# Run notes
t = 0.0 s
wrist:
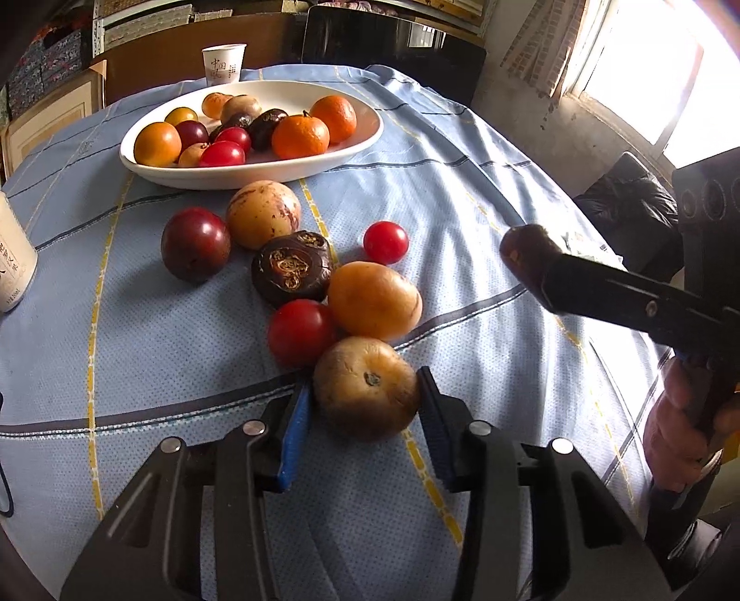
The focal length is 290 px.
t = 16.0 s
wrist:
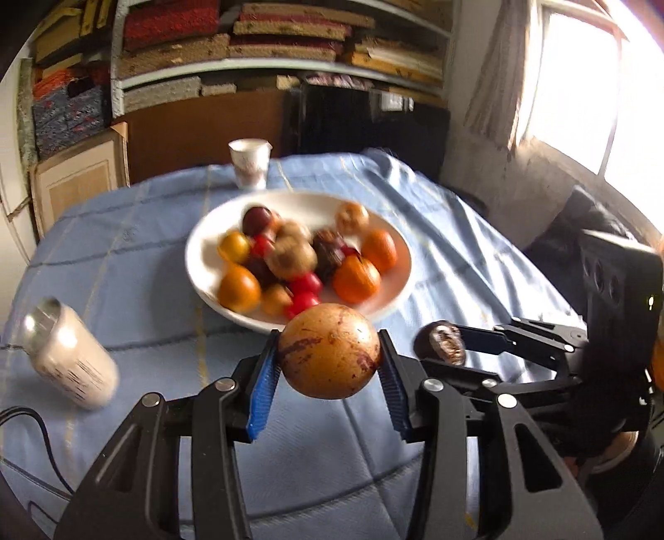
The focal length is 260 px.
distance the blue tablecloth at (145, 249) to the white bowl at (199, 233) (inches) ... 4.2
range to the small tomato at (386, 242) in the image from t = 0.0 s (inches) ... 6.4
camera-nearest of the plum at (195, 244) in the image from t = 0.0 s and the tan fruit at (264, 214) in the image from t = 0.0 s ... plum
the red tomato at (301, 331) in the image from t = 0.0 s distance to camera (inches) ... 4.5
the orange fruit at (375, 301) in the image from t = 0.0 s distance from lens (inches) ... 4.6
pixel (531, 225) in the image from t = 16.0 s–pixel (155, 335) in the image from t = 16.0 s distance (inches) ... 63.1
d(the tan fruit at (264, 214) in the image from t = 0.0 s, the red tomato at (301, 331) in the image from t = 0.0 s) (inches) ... 2.8
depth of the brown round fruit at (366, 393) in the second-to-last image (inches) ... 4.0
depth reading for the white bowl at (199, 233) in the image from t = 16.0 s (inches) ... 10.6
